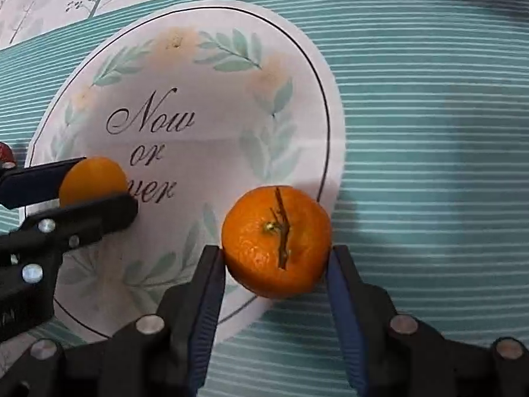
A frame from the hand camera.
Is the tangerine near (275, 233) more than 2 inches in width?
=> Nope
